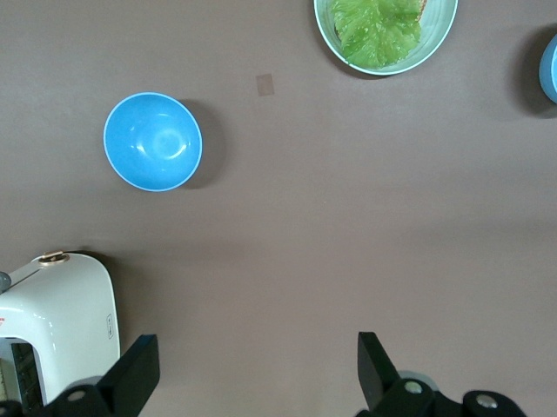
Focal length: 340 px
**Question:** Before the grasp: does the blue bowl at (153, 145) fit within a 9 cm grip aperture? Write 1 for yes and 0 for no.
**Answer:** 0

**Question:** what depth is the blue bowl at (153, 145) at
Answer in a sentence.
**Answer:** The depth is 50.4 cm.

